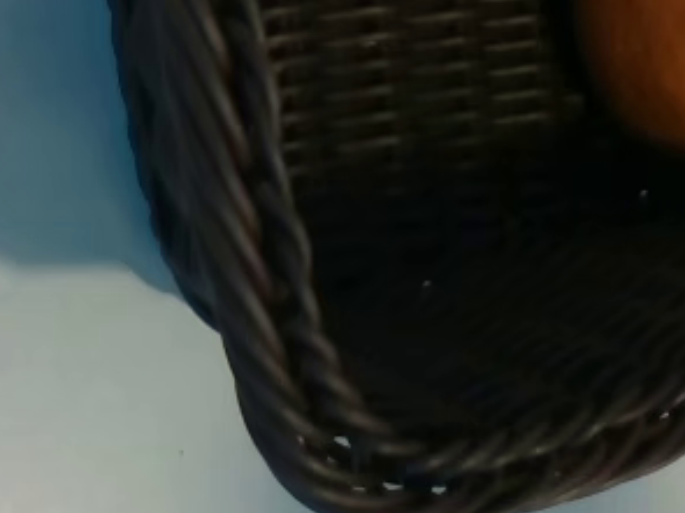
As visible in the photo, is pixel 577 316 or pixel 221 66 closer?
pixel 221 66

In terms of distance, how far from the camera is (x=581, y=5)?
0.913 ft

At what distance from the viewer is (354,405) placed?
7.60 inches

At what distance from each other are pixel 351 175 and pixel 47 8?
0.074 metres

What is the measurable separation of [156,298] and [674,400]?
111 mm

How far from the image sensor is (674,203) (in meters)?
0.302

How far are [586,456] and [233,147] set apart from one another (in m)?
0.085

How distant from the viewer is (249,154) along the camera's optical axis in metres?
0.185

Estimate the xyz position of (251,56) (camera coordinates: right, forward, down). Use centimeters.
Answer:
(-1.4, 18.5, -3.1)

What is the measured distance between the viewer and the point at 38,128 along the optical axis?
246 millimetres

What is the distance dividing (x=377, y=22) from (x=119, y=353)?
93 millimetres

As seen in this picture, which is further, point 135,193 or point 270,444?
point 135,193

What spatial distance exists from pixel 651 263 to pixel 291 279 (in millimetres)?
114

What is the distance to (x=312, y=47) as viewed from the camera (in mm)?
264

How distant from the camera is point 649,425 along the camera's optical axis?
22.0 centimetres

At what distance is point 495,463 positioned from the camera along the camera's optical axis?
20.4 centimetres

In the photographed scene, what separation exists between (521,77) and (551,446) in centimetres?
10.9

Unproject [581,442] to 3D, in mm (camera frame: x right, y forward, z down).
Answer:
(42, 214, 33)

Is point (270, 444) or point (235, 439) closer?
point (270, 444)

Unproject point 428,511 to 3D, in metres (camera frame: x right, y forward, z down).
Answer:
(0.014, 0.200, 0.043)

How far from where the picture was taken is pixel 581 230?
0.293 meters
